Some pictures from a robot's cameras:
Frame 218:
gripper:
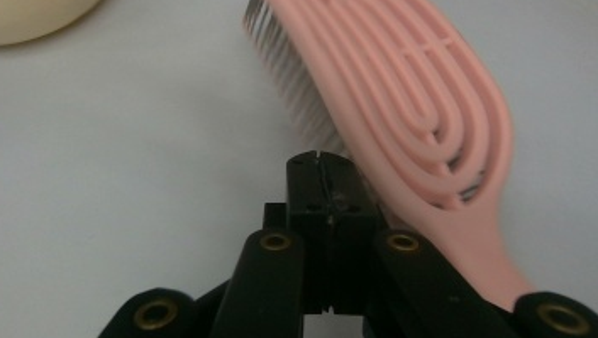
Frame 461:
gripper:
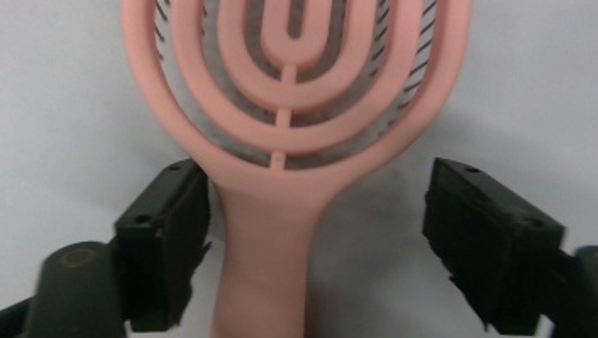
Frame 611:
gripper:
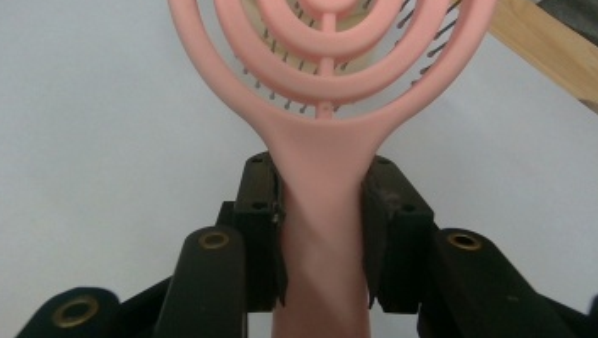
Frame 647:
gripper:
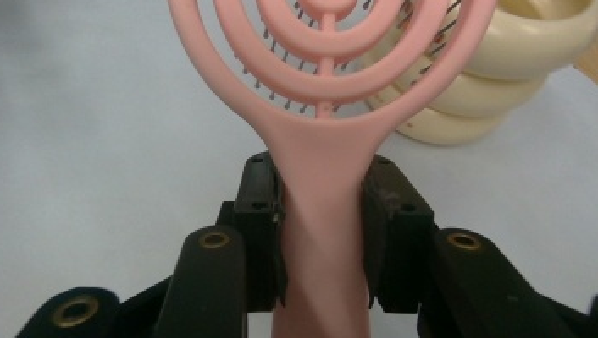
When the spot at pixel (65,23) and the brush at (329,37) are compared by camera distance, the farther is the spot at pixel (65,23).
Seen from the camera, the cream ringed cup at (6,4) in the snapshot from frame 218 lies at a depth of 14cm.
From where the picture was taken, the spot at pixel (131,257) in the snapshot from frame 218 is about 12cm away.
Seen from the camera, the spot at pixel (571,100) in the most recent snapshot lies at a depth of 28cm.
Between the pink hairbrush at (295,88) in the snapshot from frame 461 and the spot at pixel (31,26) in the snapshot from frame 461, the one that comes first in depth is the pink hairbrush at (295,88) in the snapshot from frame 461.
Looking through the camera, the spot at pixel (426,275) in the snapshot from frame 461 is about 11cm away.
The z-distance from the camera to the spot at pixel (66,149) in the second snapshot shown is 10cm.
